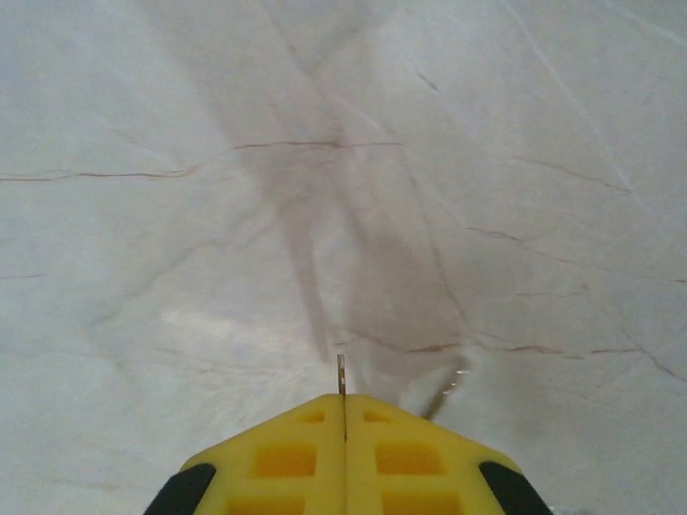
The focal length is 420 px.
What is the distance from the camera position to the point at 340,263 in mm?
101

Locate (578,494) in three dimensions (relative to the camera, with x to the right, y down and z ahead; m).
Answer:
(0.061, 0.060, 0.106)

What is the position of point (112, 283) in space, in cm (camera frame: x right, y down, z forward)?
(-6.2, 0.7, 11.5)

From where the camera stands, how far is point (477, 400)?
10.4 cm

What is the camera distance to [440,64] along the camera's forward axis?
0.086 meters

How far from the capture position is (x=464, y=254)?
0.095m

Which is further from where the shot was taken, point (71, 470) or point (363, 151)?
point (71, 470)

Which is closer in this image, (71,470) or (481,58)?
(481,58)

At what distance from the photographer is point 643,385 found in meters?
0.096

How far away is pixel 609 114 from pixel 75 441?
0.170m

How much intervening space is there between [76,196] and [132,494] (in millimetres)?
96

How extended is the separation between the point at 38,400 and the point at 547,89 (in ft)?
0.540

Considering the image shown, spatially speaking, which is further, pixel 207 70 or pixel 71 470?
pixel 71 470

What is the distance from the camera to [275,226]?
0.102 meters

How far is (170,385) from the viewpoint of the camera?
0.395ft

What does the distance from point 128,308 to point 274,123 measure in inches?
2.57

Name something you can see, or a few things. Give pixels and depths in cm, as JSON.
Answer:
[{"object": "key", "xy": [341, 374], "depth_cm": 10.8}]

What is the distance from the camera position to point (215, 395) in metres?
0.119
